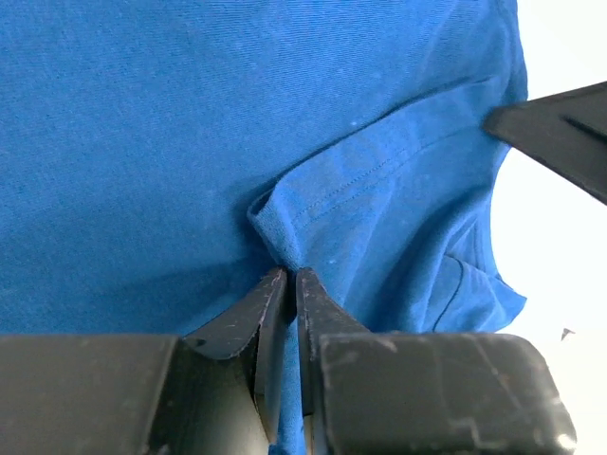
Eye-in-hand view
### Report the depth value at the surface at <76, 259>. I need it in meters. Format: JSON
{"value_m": 0.111}

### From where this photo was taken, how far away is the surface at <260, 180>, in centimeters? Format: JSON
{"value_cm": 14.3}

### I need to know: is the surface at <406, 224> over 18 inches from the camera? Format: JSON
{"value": false}

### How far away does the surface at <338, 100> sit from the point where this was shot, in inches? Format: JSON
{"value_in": 6.1}

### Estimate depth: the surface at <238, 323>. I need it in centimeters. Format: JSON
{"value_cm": 8.6}

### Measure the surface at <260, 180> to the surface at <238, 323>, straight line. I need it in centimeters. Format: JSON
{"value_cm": 7.0}

